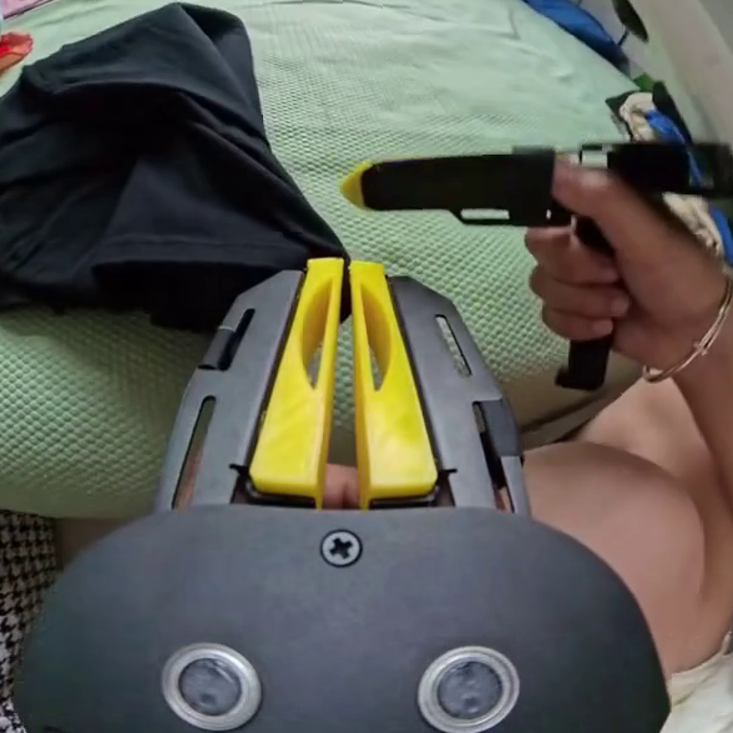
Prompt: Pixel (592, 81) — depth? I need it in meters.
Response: 0.609 m

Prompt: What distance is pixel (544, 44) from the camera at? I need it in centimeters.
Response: 63.7 cm

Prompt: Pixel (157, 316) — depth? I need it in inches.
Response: 8.8 in

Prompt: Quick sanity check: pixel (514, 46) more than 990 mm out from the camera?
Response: Nope

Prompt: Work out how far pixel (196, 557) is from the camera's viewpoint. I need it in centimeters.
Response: 5.2 cm

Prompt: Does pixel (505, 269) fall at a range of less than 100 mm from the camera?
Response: Nope

